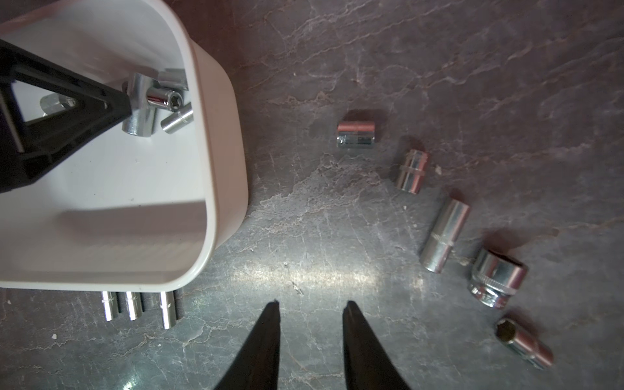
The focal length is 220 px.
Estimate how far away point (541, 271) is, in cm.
14.6
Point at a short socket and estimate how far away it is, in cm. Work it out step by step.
Pixel: (499, 272)
Endpoints: (482, 303), (506, 256)
Size in the image = √((506 − 482)² + (303 − 256)²) = 53 px
Actual size ≈ 3.1 cm
Distance = focal length × actual size / size in the image = 220 × 3.1 / 53 = 12.9 cm
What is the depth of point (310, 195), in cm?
17.5
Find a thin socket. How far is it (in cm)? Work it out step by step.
Pixel: (449, 222)
Endpoints: (427, 269), (460, 201)
Size in the image = √((460 − 427)² + (269 − 201)²) = 76 px
Actual size ≈ 4.7 cm
Distance = focal length × actual size / size in the image = 220 × 4.7 / 76 = 13.6 cm
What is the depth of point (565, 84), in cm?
13.1
